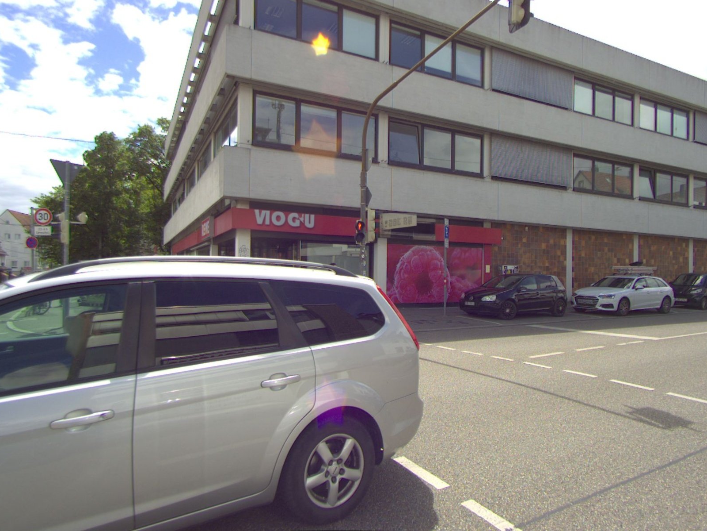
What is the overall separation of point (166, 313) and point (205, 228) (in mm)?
15016

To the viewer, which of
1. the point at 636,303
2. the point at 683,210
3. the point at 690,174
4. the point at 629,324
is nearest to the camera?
the point at 629,324

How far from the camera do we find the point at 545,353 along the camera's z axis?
784 centimetres

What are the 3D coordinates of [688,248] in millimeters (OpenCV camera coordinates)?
(19796, -982, 26404)

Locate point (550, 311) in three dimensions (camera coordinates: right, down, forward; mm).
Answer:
(6913, 1549, 15510)

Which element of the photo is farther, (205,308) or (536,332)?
(536,332)

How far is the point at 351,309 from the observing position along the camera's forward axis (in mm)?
2778

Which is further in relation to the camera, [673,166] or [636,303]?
[673,166]

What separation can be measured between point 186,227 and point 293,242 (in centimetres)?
1325

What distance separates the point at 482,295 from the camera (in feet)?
46.8

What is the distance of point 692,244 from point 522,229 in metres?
14.2

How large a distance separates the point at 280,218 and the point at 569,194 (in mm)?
14074

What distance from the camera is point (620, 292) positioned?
16.3 m

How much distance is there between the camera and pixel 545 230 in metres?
20.7

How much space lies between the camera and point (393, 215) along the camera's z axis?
16.4 m

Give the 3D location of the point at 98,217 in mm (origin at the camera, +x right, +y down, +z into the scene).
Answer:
(-22902, -4189, 38358)

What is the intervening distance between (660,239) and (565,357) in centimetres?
2248

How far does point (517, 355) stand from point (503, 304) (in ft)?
22.3

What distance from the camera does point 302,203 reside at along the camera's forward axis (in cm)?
1505

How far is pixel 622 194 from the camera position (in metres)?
23.4

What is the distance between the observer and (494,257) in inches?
758

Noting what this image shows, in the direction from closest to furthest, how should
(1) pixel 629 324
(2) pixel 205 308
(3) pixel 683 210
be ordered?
1. (2) pixel 205 308
2. (1) pixel 629 324
3. (3) pixel 683 210

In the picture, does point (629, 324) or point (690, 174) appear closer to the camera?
point (629, 324)
